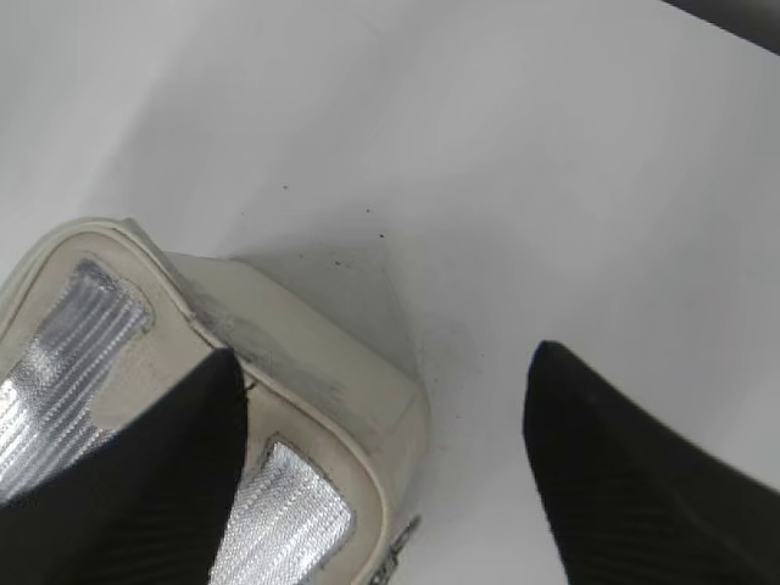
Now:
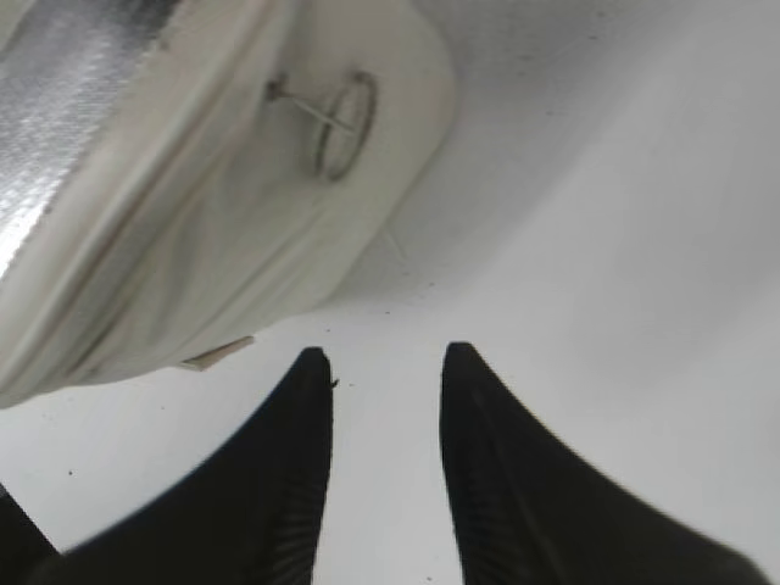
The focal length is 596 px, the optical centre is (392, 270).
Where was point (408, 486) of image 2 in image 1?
out of view
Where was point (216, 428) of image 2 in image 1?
out of view
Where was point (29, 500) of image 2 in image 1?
out of view
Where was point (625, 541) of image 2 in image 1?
on the gripper
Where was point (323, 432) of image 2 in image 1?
on the gripper
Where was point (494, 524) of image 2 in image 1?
on the gripper
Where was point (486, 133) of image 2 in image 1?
[447, 441]
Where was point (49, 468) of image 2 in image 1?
out of view
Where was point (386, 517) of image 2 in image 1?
out of view
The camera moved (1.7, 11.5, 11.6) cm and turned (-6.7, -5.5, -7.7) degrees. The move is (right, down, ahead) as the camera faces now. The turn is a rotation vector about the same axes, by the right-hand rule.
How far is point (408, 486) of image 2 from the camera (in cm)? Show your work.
Same point in image 1: out of view, so can't triangulate
Estimated depth: about 24.4 cm
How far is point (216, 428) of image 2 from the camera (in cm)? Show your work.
Same point in image 1: out of view, so can't triangulate
Estimated depth: about 27.2 cm
